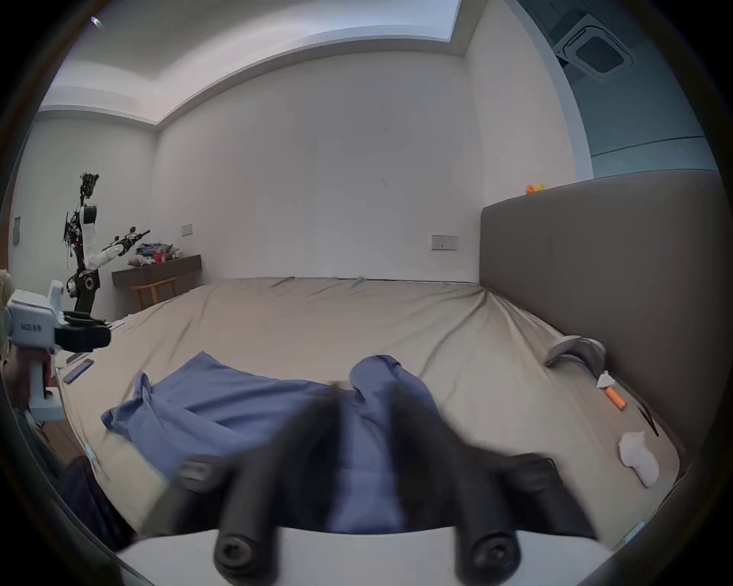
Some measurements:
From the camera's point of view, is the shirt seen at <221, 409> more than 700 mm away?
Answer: no
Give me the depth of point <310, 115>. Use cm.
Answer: about 118.2 cm
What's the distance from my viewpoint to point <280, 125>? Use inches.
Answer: about 47.9 in
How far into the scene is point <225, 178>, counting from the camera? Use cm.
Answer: about 135.4 cm
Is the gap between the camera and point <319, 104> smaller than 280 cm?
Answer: yes
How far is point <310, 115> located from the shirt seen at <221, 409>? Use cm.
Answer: about 173.7 cm
